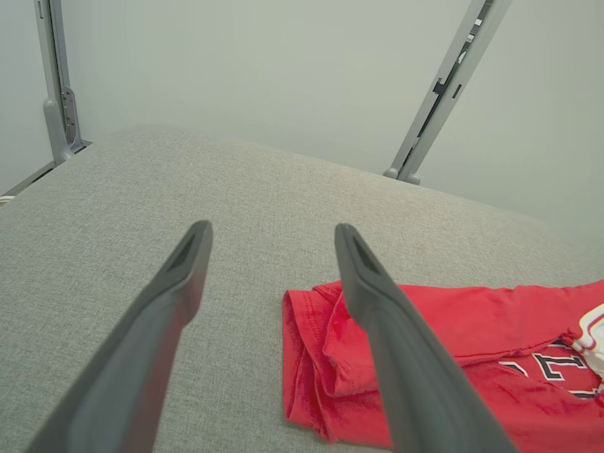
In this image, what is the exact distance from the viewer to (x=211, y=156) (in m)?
0.45

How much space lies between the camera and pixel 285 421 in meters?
0.22

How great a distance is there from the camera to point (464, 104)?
2.702ft

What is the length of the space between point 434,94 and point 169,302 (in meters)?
0.91

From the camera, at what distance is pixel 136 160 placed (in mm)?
389

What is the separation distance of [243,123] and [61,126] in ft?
1.63

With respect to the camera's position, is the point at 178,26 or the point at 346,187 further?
the point at 178,26

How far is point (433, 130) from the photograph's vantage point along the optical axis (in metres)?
0.87

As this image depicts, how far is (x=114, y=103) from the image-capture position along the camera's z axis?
0.82 meters

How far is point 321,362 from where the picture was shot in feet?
0.73

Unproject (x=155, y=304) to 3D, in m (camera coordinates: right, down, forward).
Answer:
(-0.034, 0.018, 0.068)

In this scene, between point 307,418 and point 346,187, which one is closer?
point 307,418

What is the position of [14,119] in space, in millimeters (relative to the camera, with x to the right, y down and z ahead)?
(-653, -245, 595)

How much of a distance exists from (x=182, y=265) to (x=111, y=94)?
97.9cm

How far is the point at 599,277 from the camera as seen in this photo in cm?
47.7

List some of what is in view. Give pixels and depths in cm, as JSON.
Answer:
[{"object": "red garment", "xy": [465, 314], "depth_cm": 31.1}]

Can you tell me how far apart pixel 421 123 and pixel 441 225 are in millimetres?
507

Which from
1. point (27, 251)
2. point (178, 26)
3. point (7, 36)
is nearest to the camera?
point (27, 251)
